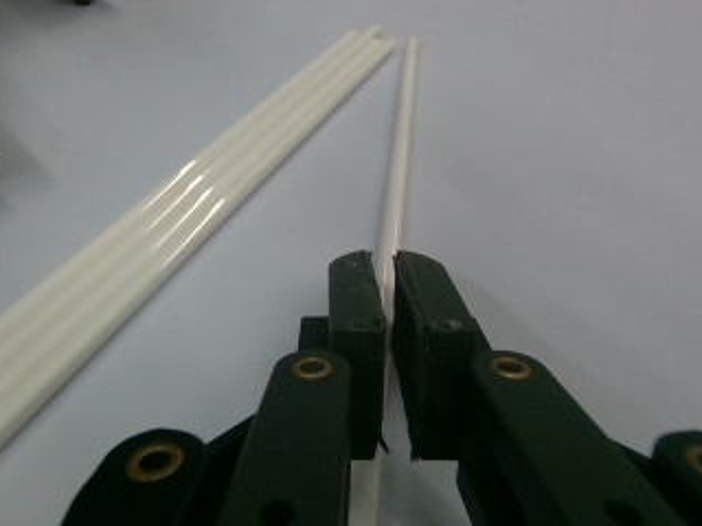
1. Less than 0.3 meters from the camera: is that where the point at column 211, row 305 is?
Yes.
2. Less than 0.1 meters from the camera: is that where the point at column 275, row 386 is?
Yes.
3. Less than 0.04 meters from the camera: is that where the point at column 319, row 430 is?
No.
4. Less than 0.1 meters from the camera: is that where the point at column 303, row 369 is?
Yes.
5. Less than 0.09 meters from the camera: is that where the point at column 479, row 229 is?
No.
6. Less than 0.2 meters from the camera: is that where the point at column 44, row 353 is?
Yes.
